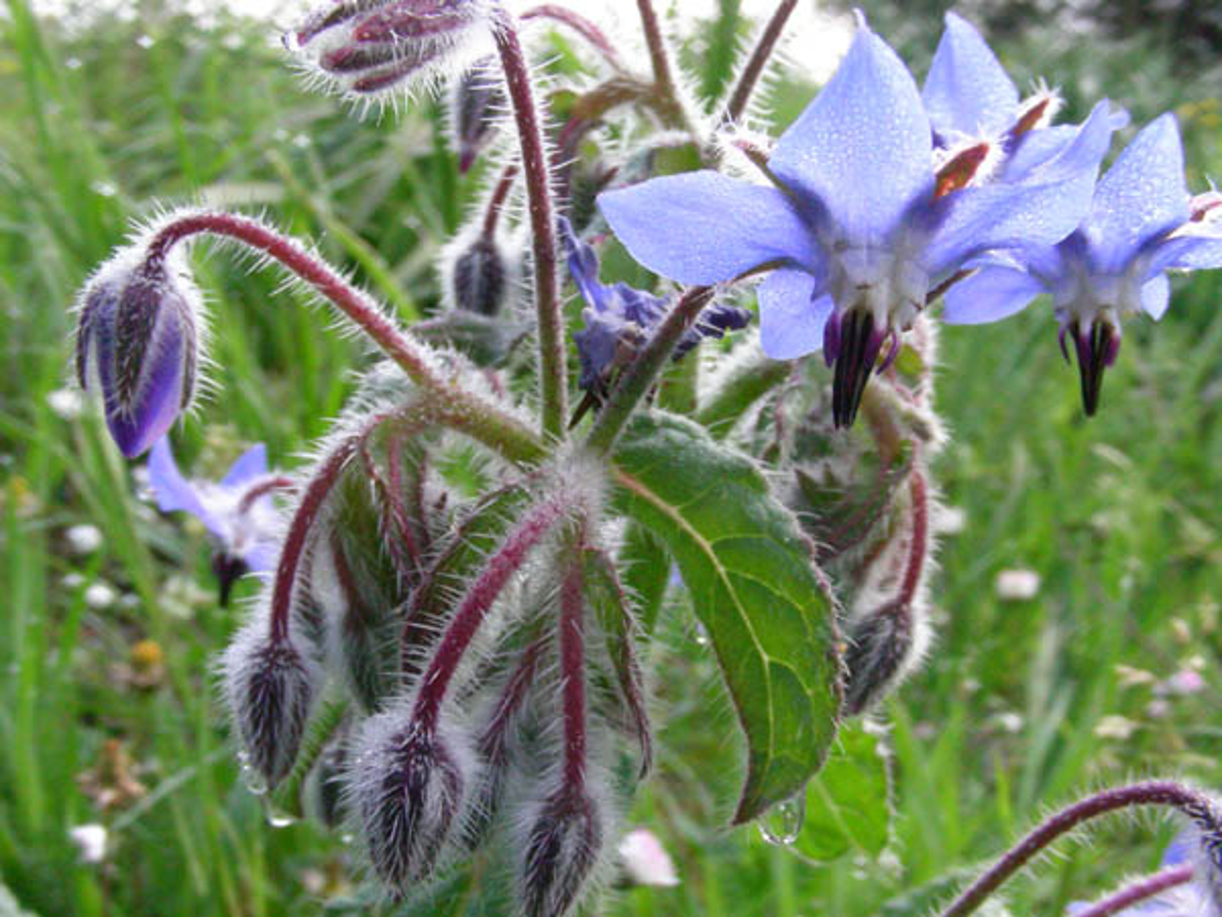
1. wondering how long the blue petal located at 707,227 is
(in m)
0.012 metres
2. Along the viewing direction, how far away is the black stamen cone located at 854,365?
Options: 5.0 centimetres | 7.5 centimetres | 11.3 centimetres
11.3 centimetres
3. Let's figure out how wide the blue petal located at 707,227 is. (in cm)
0.6 centimetres
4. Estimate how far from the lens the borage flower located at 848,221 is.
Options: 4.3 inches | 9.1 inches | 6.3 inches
4.3 inches
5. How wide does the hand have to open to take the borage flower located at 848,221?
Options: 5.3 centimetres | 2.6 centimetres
2.6 centimetres
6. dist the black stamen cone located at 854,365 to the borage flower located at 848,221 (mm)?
9 millimetres
